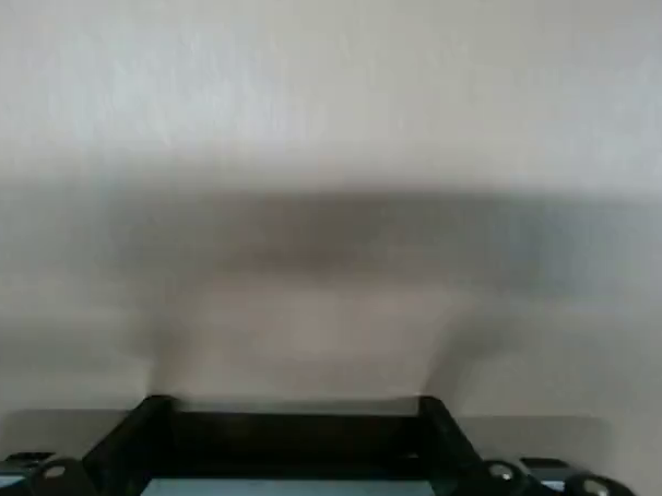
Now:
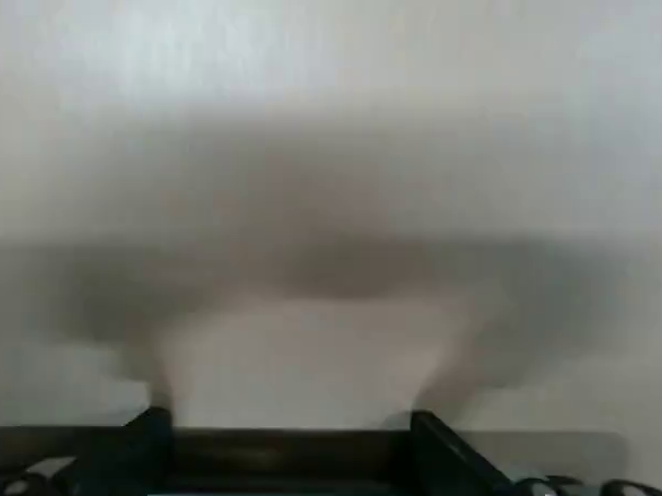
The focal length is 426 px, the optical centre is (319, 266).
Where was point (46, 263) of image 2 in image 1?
out of view
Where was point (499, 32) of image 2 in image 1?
out of view
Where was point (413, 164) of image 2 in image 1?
out of view
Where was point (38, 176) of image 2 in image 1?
out of view
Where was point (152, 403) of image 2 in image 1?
on the gripper
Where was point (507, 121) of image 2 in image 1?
out of view
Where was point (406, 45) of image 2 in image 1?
out of view
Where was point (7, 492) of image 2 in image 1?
on the gripper
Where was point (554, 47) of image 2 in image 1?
out of view
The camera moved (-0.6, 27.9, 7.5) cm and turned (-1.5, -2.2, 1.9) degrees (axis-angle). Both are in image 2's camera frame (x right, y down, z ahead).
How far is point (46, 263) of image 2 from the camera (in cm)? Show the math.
Same point in image 1: out of view, so can't triangulate
Depth ≈ 12.6 cm
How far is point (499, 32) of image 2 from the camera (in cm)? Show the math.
Same point in image 1: out of view, so can't triangulate
Depth ≈ 10.9 cm
